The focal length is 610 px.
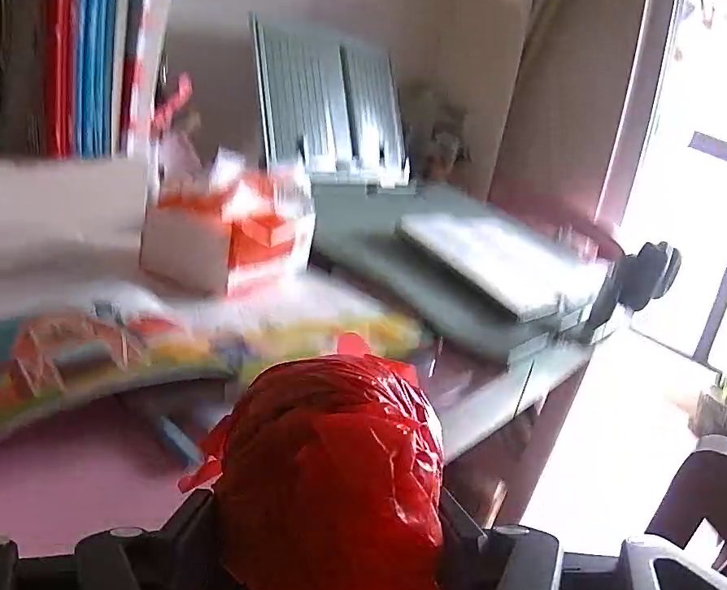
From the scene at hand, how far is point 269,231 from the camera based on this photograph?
0.473m

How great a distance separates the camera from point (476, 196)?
1.219m

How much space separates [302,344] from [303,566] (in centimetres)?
30.3

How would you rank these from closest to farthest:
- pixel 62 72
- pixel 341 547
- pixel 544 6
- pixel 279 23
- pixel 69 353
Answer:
pixel 341 547 < pixel 69 353 < pixel 62 72 < pixel 279 23 < pixel 544 6

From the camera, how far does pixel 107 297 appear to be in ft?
1.218

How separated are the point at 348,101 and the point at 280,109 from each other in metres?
0.143

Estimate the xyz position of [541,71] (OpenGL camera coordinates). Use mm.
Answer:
(369, 464, -1170)

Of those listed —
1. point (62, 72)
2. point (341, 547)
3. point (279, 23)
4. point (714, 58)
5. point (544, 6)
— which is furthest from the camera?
point (714, 58)

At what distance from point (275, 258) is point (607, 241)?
820 millimetres

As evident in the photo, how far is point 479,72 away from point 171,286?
36.79 inches

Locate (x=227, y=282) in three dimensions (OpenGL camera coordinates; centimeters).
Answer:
(-10.0, 1.0, -44.4)

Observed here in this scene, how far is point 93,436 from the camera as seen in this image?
0.291 meters

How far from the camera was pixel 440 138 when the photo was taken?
1144mm

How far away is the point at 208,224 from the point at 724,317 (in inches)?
106.84

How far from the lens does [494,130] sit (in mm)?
1185

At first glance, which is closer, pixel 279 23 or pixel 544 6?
pixel 279 23

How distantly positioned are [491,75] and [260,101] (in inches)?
23.85

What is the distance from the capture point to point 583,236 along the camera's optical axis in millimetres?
1127

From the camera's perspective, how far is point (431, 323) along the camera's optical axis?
52.2 centimetres

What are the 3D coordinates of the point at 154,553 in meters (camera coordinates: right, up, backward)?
(-0.035, -0.043, -0.091)

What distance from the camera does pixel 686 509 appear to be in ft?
1.430

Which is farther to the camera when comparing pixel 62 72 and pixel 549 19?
pixel 549 19

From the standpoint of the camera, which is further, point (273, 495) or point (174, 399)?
point (174, 399)
